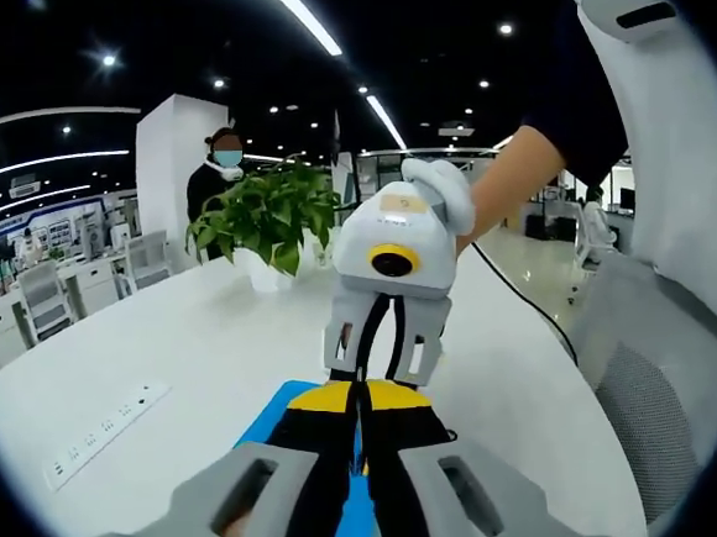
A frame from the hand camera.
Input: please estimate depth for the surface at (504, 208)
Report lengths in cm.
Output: roughly 23.2 cm
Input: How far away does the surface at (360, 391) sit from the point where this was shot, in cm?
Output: roughly 11.2 cm
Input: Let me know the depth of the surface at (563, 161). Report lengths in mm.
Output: roughly 209 mm
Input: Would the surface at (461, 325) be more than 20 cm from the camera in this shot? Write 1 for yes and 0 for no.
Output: 1
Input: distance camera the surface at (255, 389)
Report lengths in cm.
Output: roughly 30.0 cm
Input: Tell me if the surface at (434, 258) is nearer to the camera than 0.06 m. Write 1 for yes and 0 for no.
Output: 0
